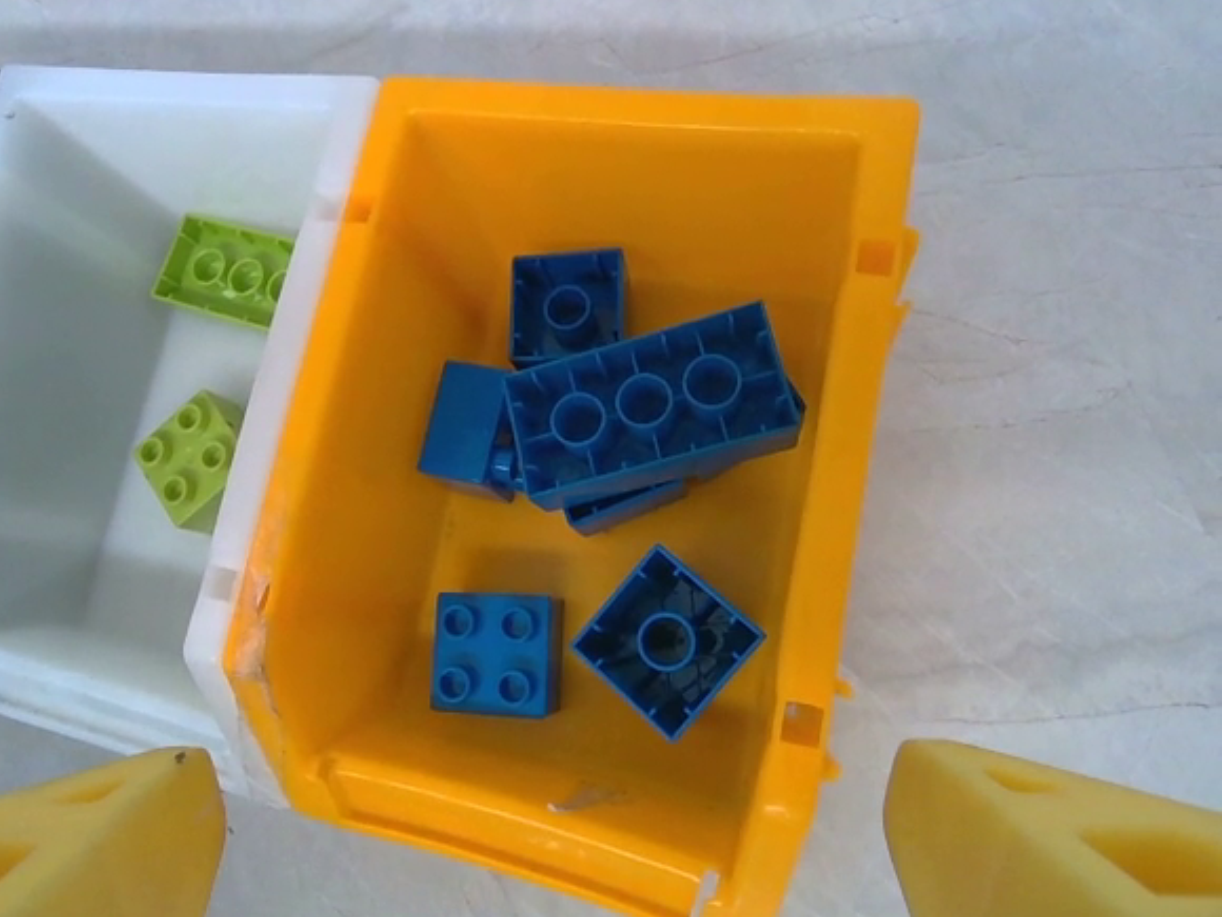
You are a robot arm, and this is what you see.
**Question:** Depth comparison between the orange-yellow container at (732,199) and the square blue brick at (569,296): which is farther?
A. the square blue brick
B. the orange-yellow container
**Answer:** A

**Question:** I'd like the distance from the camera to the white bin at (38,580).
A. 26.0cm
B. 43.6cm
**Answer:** A

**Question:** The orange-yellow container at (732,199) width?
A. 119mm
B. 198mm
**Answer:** A

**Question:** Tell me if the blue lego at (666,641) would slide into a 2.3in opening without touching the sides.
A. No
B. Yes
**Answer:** B

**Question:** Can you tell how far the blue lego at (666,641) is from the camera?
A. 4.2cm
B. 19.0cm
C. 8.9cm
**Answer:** B

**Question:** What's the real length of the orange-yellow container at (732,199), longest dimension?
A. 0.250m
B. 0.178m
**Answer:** B

